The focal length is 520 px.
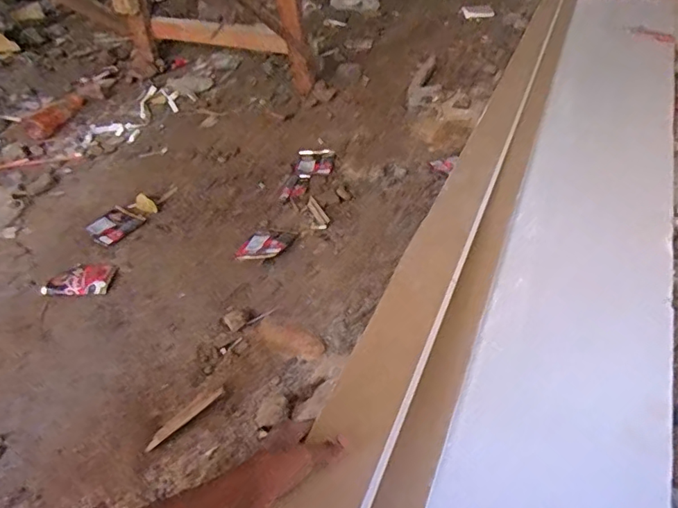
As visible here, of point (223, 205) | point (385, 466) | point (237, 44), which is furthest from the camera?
point (237, 44)

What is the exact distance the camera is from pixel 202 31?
1664mm

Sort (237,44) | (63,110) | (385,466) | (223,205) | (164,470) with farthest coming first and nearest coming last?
(237,44) > (63,110) > (223,205) > (164,470) > (385,466)

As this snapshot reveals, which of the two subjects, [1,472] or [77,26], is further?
[77,26]

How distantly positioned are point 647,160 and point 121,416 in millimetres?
1050

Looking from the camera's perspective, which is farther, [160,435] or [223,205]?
[223,205]

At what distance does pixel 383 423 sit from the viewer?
1.933 feet

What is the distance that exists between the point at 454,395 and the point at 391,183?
1.904 feet

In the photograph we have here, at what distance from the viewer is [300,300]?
34.50 inches

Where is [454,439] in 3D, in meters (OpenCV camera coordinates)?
(0.137, 0.221, 0.621)

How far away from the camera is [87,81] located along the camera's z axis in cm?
152.7

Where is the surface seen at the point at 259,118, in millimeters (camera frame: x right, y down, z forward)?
(-211, -361, 1392)

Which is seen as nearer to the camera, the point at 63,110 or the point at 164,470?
the point at 164,470

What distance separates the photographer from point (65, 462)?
2.169ft

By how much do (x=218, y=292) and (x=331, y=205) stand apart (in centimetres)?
31.9

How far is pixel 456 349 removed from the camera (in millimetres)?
694

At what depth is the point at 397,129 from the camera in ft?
4.283

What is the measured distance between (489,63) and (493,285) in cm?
99.1

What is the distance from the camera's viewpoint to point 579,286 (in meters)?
0.808

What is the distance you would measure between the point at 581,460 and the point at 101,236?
86.6cm

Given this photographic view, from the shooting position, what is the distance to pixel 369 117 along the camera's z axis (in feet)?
4.555

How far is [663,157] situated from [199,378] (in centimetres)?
97.8

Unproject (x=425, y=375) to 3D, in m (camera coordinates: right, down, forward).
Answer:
(0.107, 0.151, 0.652)
